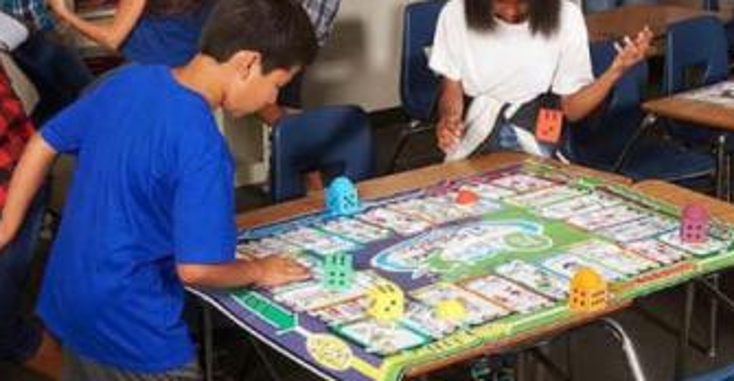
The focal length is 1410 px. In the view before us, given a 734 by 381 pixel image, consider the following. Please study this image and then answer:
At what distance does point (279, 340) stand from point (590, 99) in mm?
1559

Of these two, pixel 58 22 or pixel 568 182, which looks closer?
pixel 568 182

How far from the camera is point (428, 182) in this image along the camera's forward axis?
351cm

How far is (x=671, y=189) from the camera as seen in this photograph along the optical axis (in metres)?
3.39

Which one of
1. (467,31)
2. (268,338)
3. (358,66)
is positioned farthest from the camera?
(358,66)

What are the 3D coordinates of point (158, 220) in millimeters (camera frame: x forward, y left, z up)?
(2651, 391, -55)

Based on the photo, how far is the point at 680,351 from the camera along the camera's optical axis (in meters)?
3.82

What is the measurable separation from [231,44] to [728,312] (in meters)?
2.67

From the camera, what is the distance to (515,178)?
352 cm

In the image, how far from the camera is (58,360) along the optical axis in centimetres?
380

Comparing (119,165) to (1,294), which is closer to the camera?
(119,165)

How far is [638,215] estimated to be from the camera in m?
3.19

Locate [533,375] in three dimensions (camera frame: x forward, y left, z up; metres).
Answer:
(3.46, -0.41, -0.45)

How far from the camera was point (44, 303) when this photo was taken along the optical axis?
2830 millimetres

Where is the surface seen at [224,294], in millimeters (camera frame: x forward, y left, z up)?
(2737, 276, -201)

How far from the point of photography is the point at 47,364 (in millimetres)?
3789

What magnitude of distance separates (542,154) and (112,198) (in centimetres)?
153

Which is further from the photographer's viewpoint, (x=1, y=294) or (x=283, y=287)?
(x=1, y=294)

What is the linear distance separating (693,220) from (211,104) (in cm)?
108

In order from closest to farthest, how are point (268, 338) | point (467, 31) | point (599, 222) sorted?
1. point (268, 338)
2. point (599, 222)
3. point (467, 31)

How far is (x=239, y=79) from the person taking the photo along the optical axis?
2.63 m

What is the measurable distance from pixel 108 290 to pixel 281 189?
1165 mm

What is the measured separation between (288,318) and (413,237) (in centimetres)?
53
